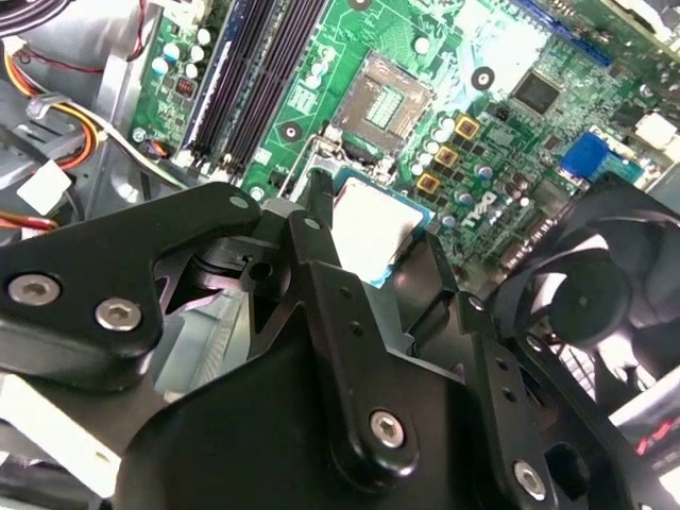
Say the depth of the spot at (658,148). About 0.207 m
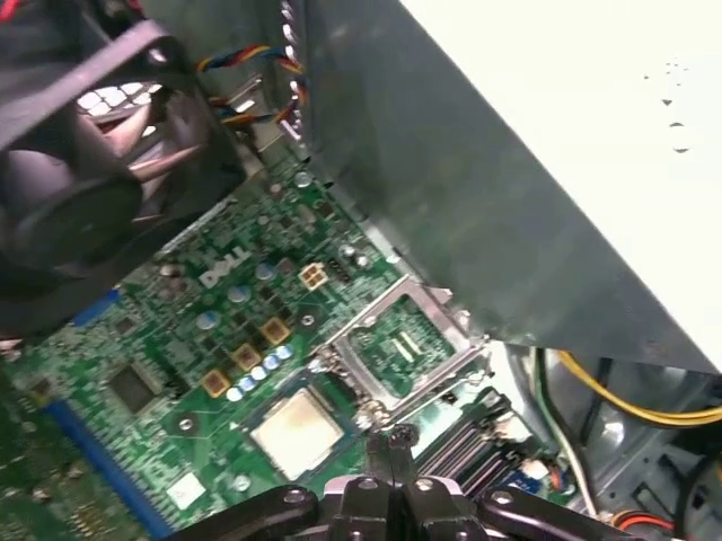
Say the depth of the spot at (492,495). About 0.100 m
